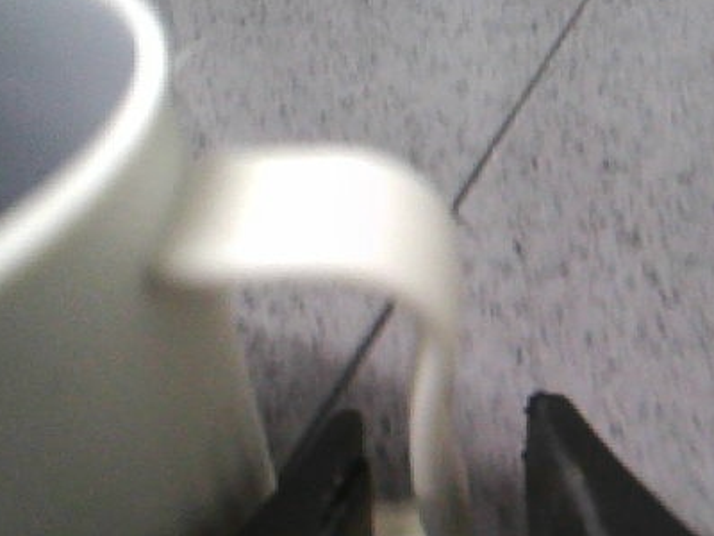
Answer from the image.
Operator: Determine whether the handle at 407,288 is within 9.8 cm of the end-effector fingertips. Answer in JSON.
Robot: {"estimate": true}
